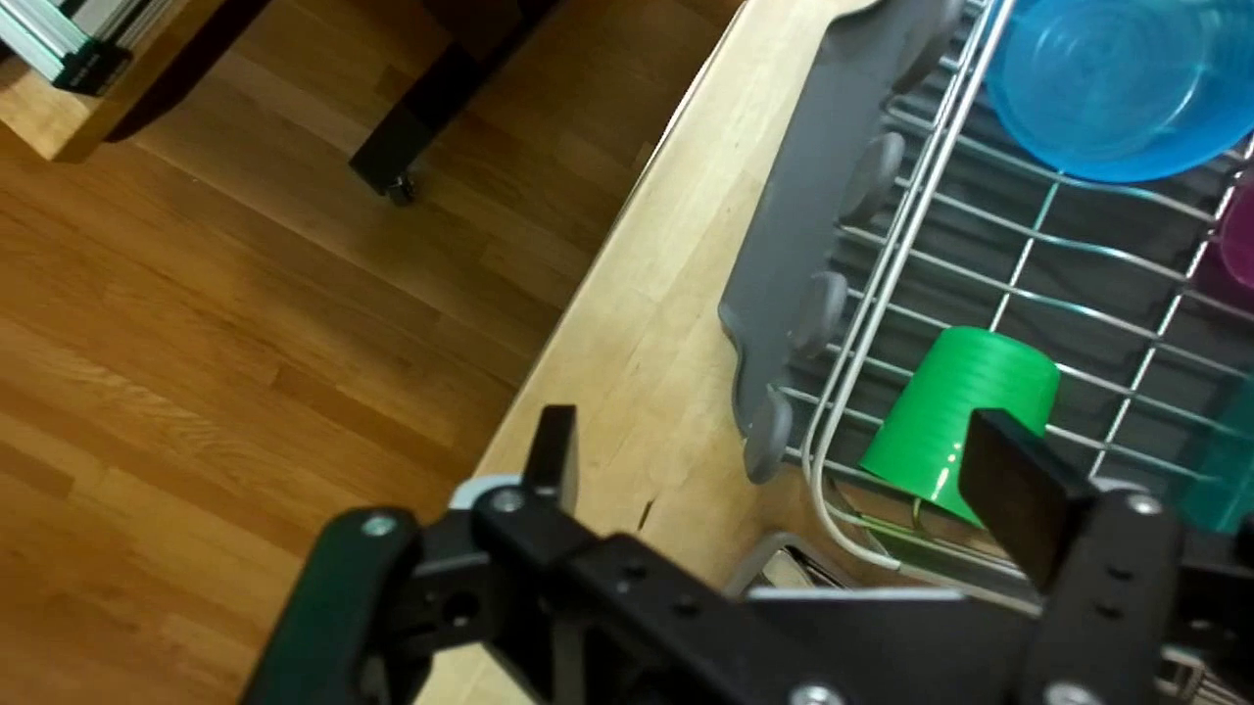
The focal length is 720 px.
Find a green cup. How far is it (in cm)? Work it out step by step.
Position in the image: (982, 370)
Edges: (922, 497), (1015, 341)
Size in pixels = √((1015 - 922)² + (497 - 341)²) = 182 px
Actual size ≈ 8.6 cm
Distance from the camera = focal length × actual size / size in pixels = 720 × 8.6 / 182 = 34.0 cm
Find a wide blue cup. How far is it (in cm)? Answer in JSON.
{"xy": [1121, 74], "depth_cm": 35.3}
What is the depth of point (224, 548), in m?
1.448
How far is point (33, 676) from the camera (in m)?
1.489
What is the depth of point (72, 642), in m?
1.479
